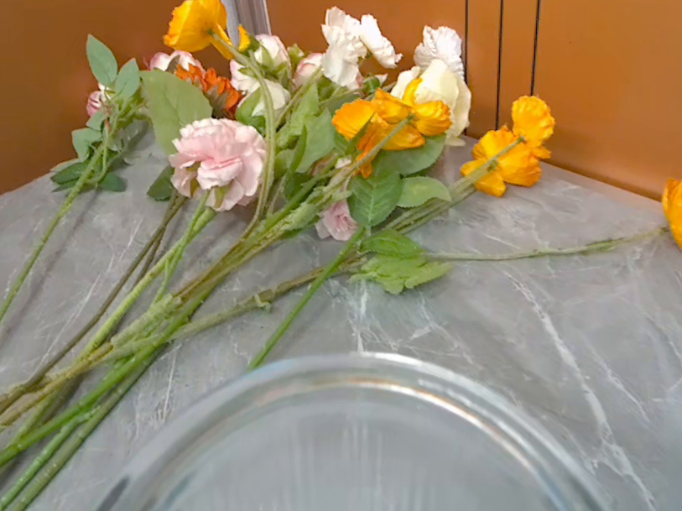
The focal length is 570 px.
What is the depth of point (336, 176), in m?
0.431
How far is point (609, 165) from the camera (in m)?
0.496
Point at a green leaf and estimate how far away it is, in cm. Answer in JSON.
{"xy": [101, 62], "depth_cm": 62.4}
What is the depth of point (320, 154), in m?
0.448
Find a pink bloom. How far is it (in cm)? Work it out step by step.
Pixel: (219, 160)
Edge pixels: (176, 150), (262, 176)
Apparent span = √((262 - 176)² + (176 - 150)²) = 90 px
Physical span ≈ 6.7 cm
Distance = focal length · physical span / apparent span = 570 · 6.7 / 90 = 42.4 cm
